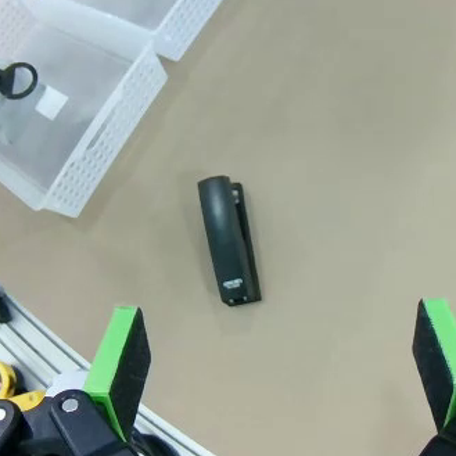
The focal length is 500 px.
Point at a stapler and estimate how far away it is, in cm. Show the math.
Position in the image: (228, 241)
Edges: (218, 177), (240, 304)
Span in pixels = sqrt((240 - 218)^2 + (304 - 177)^2) = 129 px
Physical span: about 11.6 cm
Distance from the camera = focal length * physical span / span in pixels = 500 * 11.6 / 129 = 45.0 cm
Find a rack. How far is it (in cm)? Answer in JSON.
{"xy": [93, 128], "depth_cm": 47.7}
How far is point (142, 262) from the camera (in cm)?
49.6
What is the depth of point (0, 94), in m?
0.442
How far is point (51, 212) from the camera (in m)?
0.541
